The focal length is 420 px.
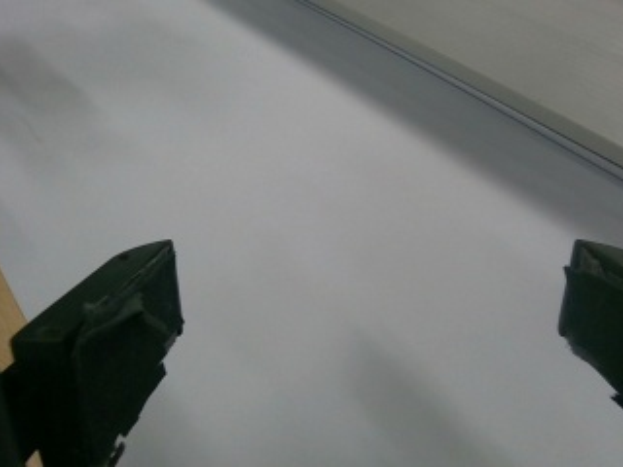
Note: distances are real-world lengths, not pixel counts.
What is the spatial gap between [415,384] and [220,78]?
0.680 feet

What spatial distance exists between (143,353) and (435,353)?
0.384 feet

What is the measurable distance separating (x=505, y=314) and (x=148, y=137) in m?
0.201

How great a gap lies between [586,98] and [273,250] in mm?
176

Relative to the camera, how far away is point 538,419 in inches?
5.68

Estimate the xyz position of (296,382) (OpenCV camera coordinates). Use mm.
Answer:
(-5, 56, 159)

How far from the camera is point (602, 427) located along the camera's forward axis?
14.1cm

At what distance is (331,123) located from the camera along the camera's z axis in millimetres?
234

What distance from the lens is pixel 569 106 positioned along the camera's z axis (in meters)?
0.205

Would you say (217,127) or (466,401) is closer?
(466,401)

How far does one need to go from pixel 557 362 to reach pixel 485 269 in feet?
0.147

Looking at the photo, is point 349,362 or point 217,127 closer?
point 349,362

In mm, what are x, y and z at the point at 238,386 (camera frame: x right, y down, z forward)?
(-27, 57, 160)

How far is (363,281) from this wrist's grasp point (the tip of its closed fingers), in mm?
70

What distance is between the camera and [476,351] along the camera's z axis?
0.522 feet

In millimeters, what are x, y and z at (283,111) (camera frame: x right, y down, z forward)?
(-16, -69, 241)

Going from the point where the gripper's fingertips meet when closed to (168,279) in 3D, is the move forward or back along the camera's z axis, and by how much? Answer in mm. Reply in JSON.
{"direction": "back", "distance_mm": 26}

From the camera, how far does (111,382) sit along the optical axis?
0.221ft

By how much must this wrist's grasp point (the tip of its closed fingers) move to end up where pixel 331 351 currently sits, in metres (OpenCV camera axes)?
(-0.006, 0.039, 0.053)

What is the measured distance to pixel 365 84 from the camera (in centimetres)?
25.0

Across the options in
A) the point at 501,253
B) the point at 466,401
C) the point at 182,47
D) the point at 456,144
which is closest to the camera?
the point at 466,401

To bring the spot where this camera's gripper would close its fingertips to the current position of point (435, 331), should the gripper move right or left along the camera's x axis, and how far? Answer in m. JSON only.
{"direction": "right", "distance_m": 0.035}

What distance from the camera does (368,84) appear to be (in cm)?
25.0

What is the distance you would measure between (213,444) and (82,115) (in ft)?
0.656

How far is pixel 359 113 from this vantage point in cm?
23.6

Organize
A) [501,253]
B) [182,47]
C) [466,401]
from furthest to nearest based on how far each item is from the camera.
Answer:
[182,47], [501,253], [466,401]

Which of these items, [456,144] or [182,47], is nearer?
[456,144]
